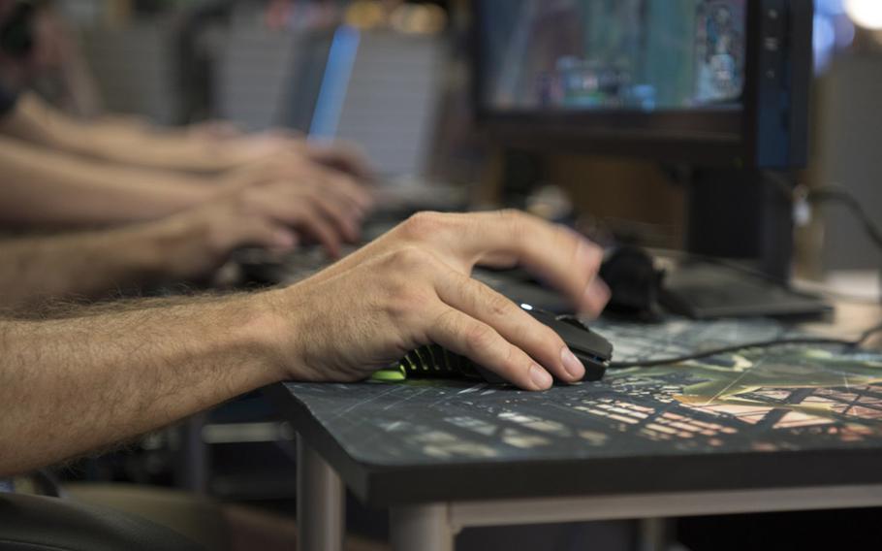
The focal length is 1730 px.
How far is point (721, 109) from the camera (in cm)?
117.9
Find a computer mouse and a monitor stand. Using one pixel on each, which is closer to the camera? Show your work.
Computer mouse: at (468, 369), depth ≈ 95.8 cm
Monitor stand: at (738, 239), depth ≈ 150.0 cm
Compare the depths: 95.8 < 150.0
Closer: computer mouse
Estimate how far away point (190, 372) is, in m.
0.925
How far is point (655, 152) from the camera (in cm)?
129.4
